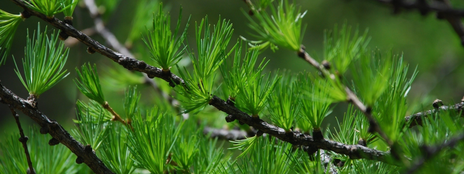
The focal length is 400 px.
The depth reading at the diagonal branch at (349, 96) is 0.212 metres.
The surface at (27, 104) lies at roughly 0.243 metres from the camera.
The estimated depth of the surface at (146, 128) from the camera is 0.258 metres.
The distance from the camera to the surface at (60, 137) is 0.248 metres.
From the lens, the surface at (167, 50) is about 0.239 metres away.
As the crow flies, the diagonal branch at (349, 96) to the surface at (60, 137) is 0.176 metres.
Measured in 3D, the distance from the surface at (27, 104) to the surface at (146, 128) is 0.073 metres.
